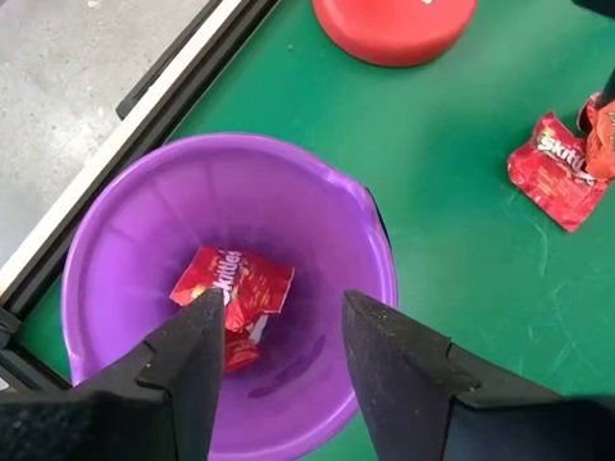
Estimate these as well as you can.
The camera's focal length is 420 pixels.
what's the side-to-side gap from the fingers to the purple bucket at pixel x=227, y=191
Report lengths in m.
0.023 meters left
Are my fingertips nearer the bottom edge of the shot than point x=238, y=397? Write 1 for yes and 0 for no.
0
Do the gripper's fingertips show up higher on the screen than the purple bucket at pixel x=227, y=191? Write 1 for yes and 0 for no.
0
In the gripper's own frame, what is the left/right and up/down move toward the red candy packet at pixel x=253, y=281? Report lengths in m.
0.007 meters left and 0.078 meters down
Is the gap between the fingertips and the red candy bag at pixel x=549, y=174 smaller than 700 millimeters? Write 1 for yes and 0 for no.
1
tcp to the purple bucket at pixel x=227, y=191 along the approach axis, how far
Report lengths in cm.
16.1 centimeters
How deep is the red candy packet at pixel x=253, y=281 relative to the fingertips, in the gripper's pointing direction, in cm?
17.2 centimeters
